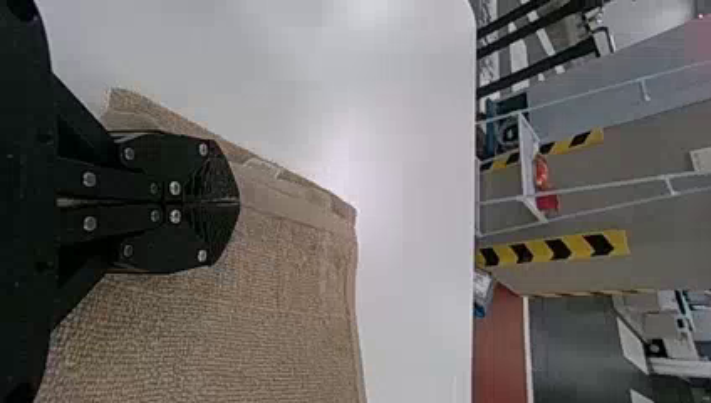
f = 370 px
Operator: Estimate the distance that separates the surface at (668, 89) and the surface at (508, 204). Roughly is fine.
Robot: Roughly 1.0 metres
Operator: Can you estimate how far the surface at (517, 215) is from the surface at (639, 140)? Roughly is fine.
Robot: Roughly 0.7 metres
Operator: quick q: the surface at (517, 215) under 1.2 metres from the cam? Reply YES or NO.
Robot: NO
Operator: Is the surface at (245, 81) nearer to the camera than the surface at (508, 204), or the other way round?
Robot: The surface at (245, 81)
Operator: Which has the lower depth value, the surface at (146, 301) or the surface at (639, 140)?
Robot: The surface at (146, 301)
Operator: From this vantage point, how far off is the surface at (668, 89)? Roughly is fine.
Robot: Roughly 1.8 metres
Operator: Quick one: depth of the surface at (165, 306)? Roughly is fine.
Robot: Roughly 0.2 metres
